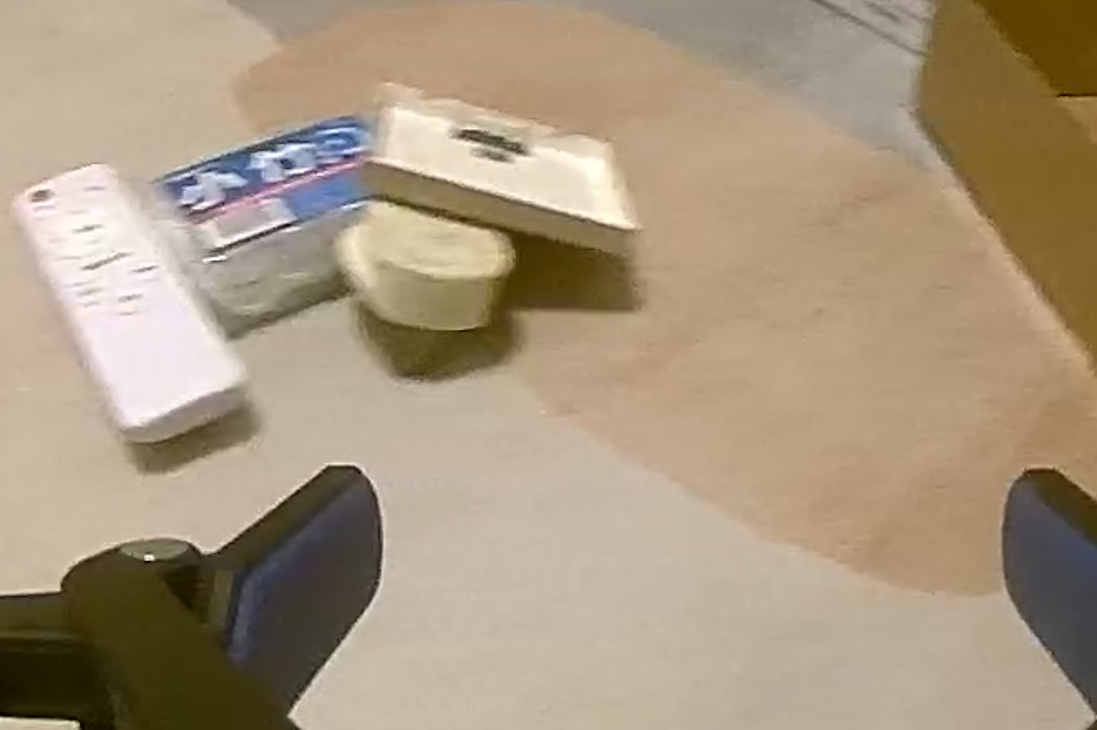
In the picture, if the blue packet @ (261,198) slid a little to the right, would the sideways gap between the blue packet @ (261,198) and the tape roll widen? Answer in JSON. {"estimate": "no"}
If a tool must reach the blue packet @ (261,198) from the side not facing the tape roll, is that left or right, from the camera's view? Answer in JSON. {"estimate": "left"}
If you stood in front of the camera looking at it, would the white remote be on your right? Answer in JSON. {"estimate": "yes"}
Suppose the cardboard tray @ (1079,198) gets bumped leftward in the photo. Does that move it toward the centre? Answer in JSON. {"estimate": "yes"}
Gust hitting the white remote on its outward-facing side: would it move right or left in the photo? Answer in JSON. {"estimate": "right"}
